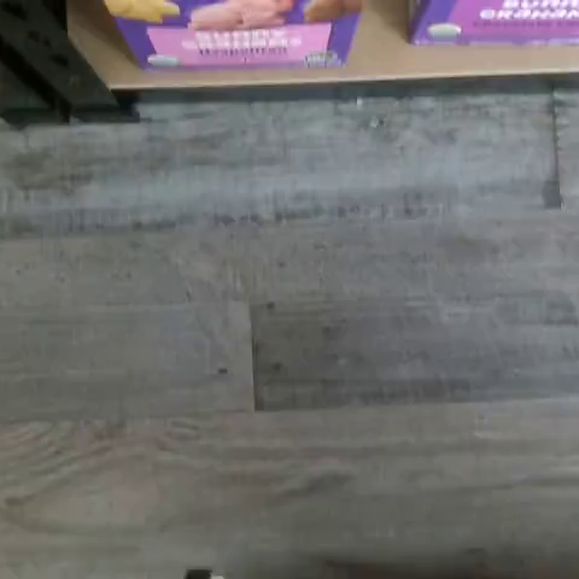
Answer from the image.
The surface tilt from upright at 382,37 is 87°.
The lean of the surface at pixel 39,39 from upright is 0°.
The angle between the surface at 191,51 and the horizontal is 87°.
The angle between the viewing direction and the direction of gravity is 3°.
